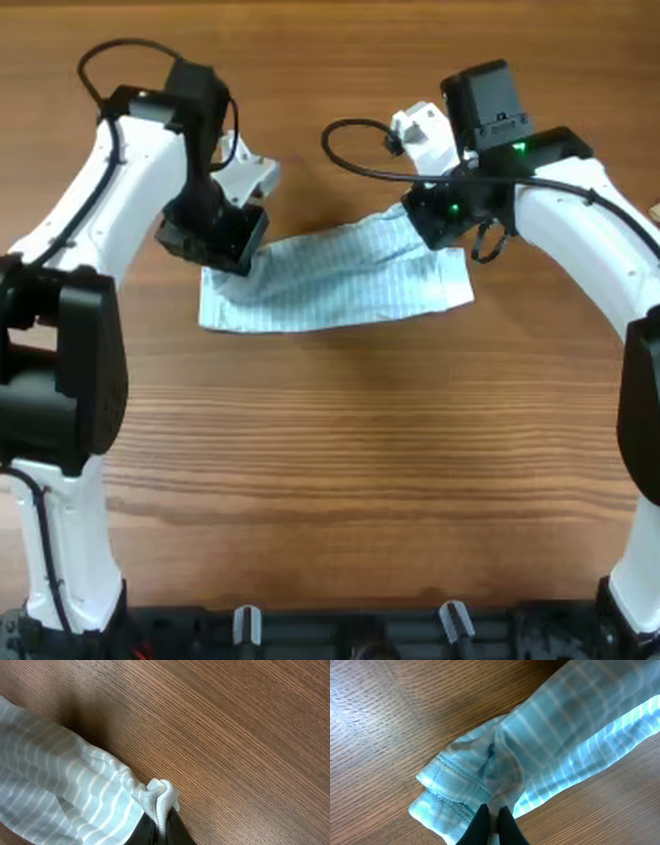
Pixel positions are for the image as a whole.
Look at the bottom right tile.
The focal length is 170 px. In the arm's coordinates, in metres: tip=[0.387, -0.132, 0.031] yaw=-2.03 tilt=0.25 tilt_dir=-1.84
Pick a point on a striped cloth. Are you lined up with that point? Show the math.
Striped cloth: pixel (562, 752)
Spot straight below the gripper: (482, 779)
Offset right in the image ≈ 0.069 m
Offset up in the image ≈ 0.014 m
Image right, in the arm's axes = (cos(yaw), sin(yaw)) = (cos(-2.03), sin(-2.03)) = (-0.443, -0.896)
Image up, in the arm's axes = (-sin(yaw), cos(yaw)) = (0.896, -0.443)
Move = offset right * image right + offset up * image up = 0.069 * (-0.443, -0.896) + 0.014 * (0.896, -0.443) = (-0.018, -0.068) m
Goal = tip + move = (0.387, -0.132) + (-0.018, -0.068) = (0.369, -0.200) m
Length of the move = sqrt((-0.018)^2 + (-0.068)^2) = 0.070 m
Lined up (within 0.02 m)? 0.070 >= 0.02, so no
